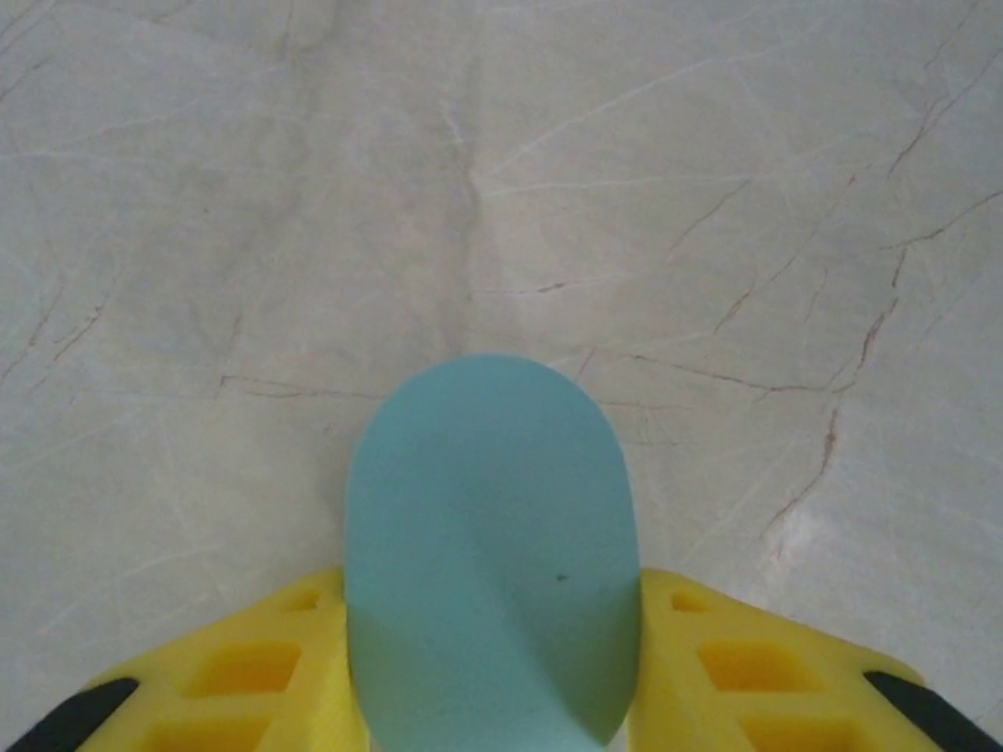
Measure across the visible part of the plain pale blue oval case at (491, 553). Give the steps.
True size ~ 3.8 cm
Endpoints: (347, 553), (637, 553)
Size in the image = 637 - 347 = 290 px
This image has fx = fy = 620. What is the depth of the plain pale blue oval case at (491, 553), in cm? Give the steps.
Distance from the camera = focal length * true size / size in the image = 620 * 3.8 / 290 = 8.1 cm
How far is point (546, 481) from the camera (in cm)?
8.3
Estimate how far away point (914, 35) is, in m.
0.13
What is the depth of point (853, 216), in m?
0.12
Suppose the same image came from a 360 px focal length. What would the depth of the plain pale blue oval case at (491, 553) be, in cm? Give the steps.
Distance from the camera = focal length * true size / size in the image = 360 * 3.8 / 290 = 4.7 cm
